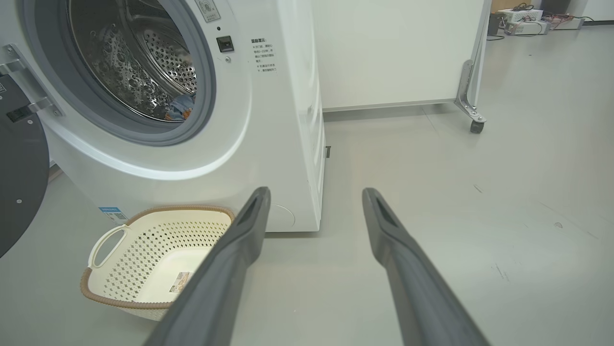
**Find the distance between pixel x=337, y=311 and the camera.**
46.2 centimetres

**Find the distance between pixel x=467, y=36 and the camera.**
81.4 centimetres

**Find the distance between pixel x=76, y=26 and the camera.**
41.4 centimetres

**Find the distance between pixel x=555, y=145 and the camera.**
75.3 centimetres

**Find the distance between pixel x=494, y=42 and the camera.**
172.6 centimetres

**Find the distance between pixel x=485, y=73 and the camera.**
126.7 centimetres

